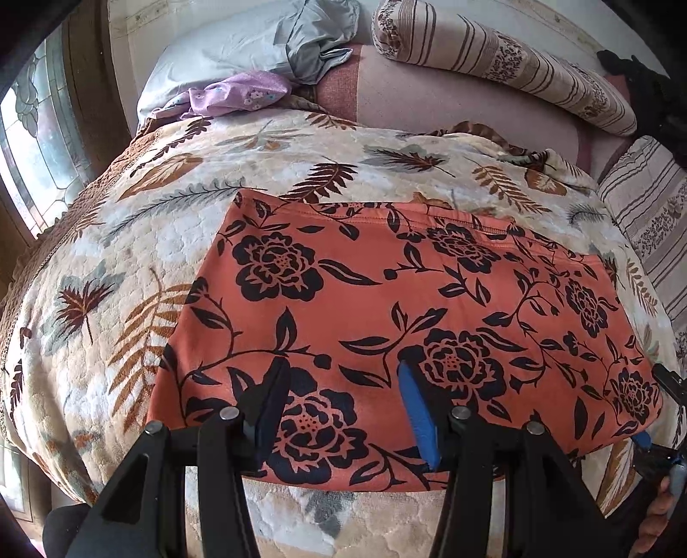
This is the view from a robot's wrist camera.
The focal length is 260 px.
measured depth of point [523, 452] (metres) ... 0.05
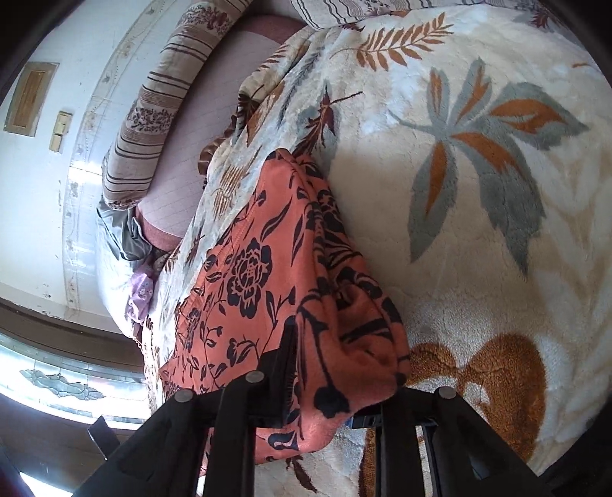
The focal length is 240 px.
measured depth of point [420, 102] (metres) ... 0.14
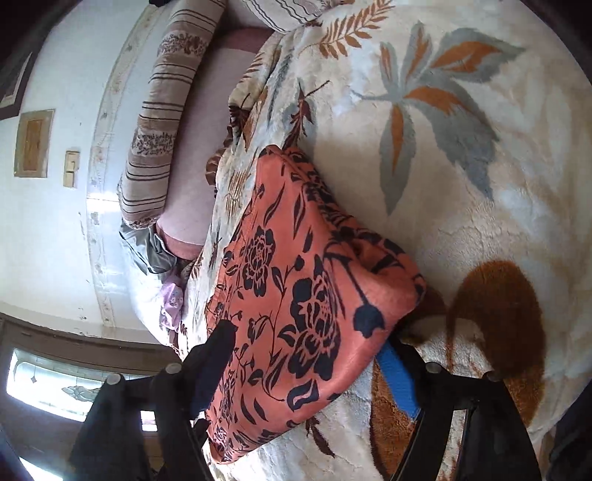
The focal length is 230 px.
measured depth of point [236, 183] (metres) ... 0.45
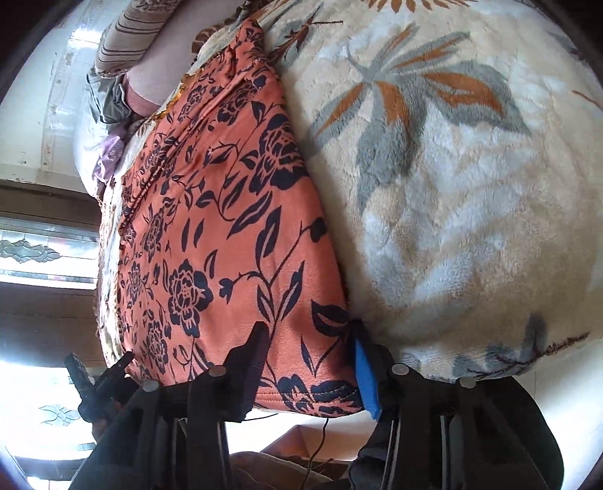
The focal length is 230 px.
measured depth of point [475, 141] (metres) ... 0.08
